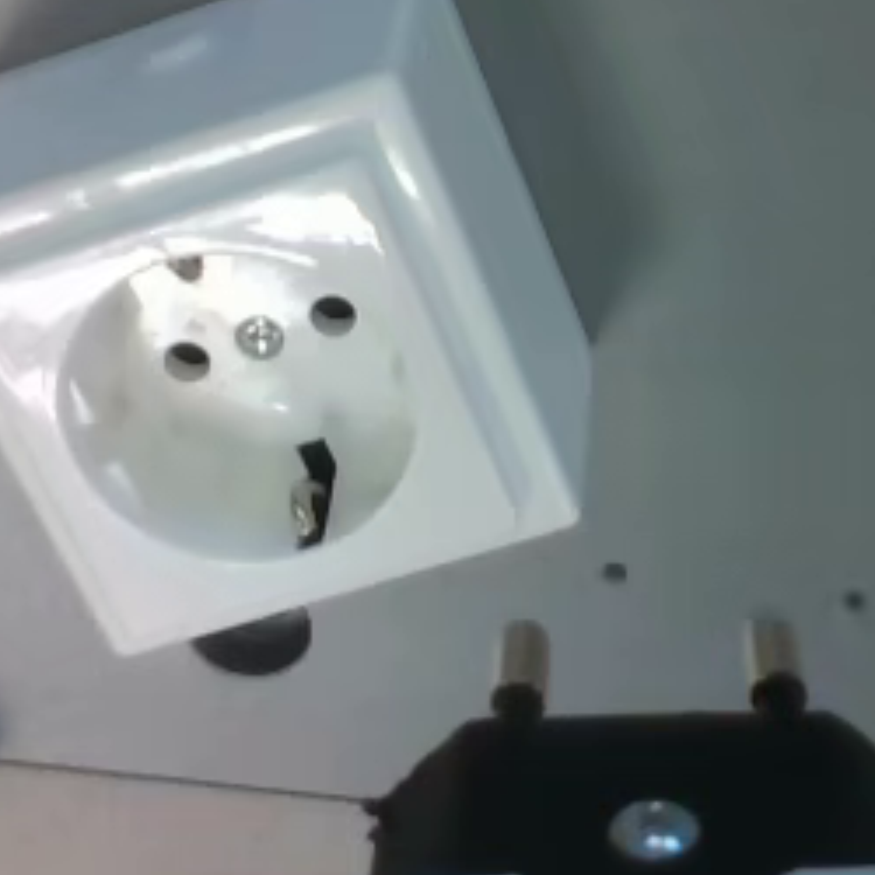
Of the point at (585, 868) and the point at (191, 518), the point at (191, 518) is lower.
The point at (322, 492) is 4 cm above the table.
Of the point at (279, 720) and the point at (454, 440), the point at (279, 720) is lower.
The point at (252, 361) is 3 cm above the table.
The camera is 25 cm above the table.
